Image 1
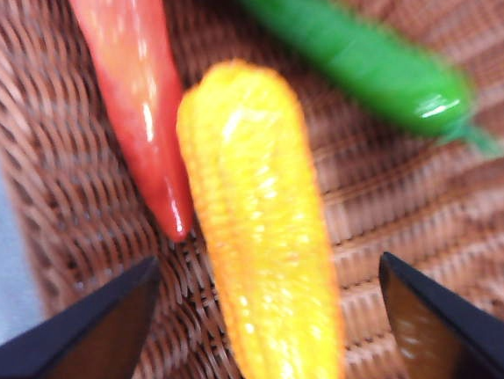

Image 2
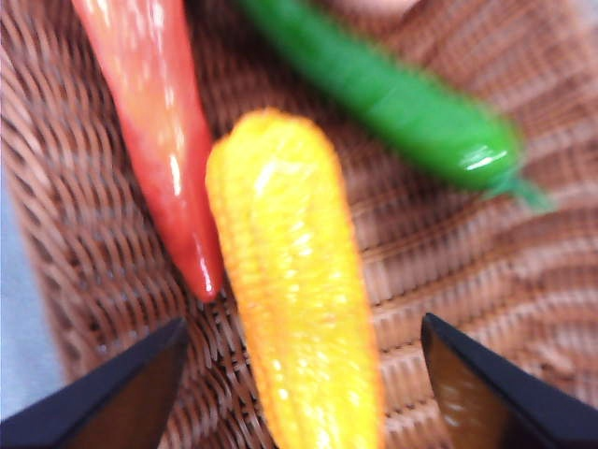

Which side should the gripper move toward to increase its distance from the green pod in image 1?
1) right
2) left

2

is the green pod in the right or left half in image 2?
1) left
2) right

2

